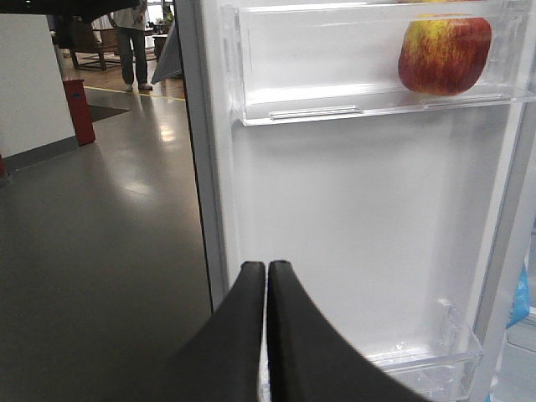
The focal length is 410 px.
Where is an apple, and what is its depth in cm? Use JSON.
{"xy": [444, 54], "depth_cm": 34.0}
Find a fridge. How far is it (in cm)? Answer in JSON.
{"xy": [394, 192], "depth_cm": 48.3}
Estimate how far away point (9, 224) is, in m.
2.553
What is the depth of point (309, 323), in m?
0.083
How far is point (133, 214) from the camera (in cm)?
255.0
